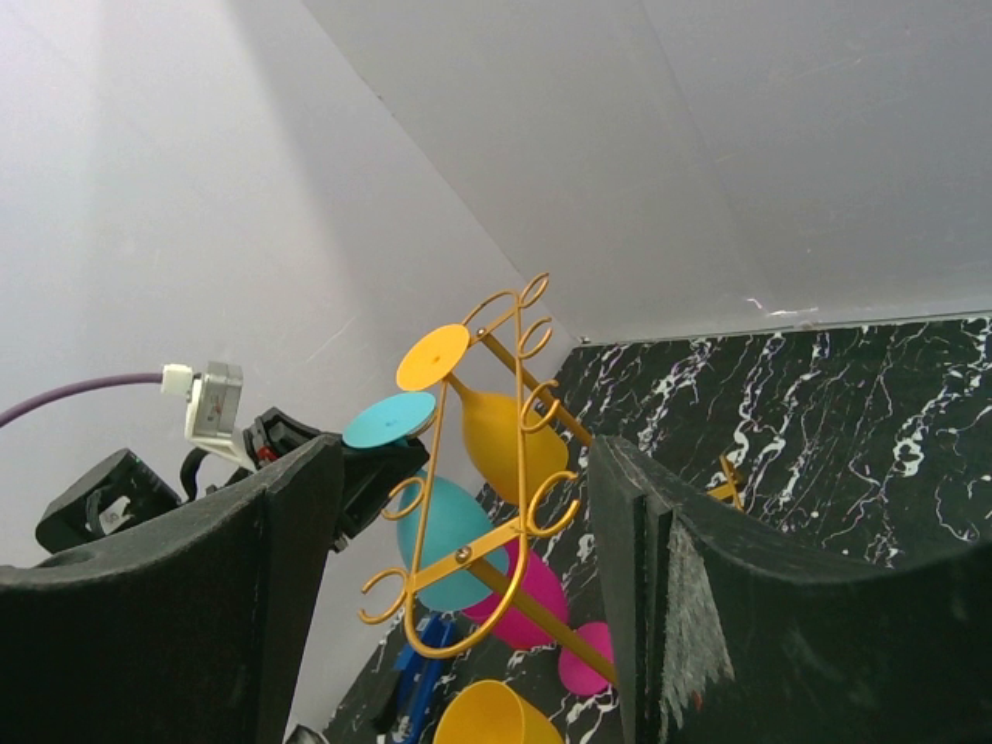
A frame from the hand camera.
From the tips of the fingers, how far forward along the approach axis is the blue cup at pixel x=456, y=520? Around 0.14 metres forward.
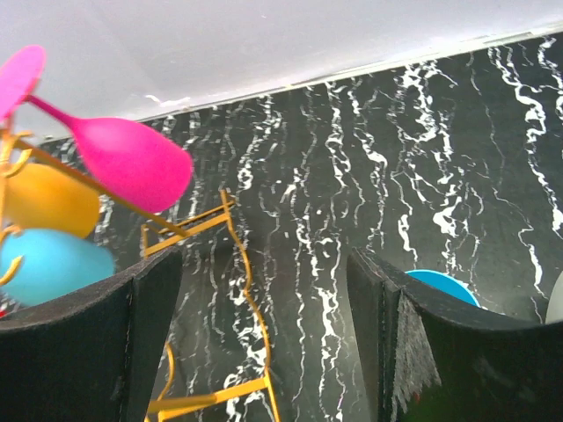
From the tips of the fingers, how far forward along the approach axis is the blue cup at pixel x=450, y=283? Around 0.05 metres forward.
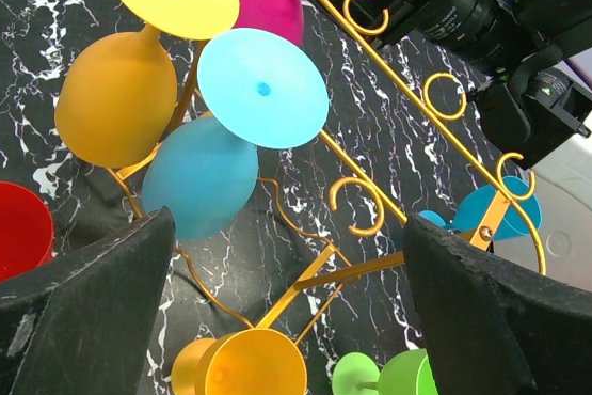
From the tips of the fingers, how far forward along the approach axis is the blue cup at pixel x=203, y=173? Around 0.09 metres forward.
